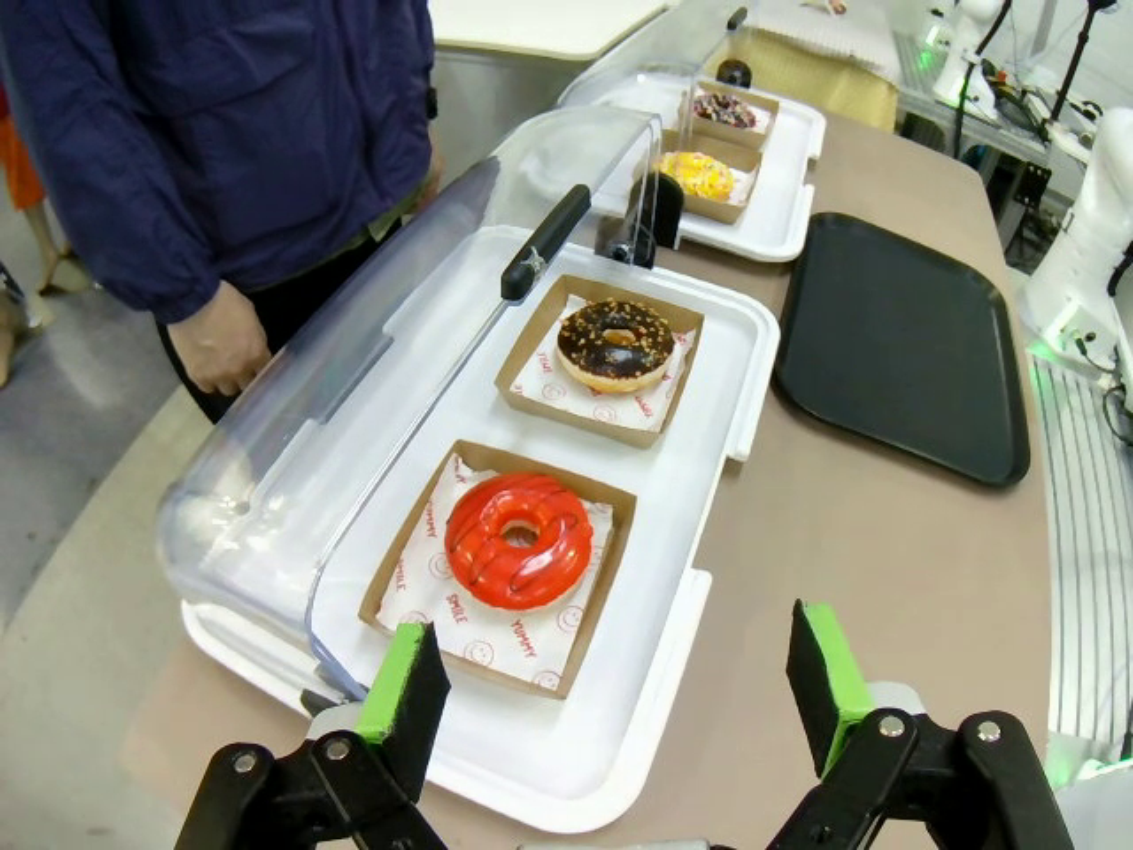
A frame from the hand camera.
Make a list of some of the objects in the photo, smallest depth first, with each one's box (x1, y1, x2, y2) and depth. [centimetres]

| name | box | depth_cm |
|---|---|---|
| clear plastic lid | [158, 106, 660, 648] | 23.2 |
| white tray | [306, 228, 779, 832] | 33.2 |
| red donut | [444, 473, 593, 611] | 36.8 |
| brown cardboard tray | [359, 441, 636, 699] | 43.3 |
| chocolate donut | [558, 299, 674, 393] | 50.2 |
| black tray | [775, 212, 1030, 487] | 57.6 |
| white tray | [598, 74, 827, 262] | 67.0 |
| yellow donut | [660, 152, 735, 202] | 67.3 |
| brown cardboard tray | [662, 131, 761, 225] | 75.9 |
| brown cardboard tray | [682, 80, 779, 151] | 76.7 |
| chocolate donut | [694, 92, 758, 129] | 79.7 |

